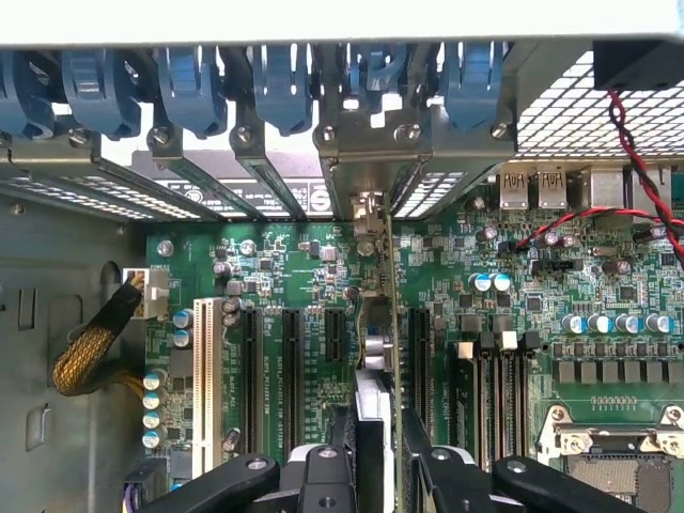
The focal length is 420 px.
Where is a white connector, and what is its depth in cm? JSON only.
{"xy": [153, 307], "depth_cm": 19.4}
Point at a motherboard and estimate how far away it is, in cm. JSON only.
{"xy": [540, 353], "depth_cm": 20.6}
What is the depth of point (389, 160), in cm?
10.3
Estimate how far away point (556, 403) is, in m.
0.20
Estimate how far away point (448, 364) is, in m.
0.21
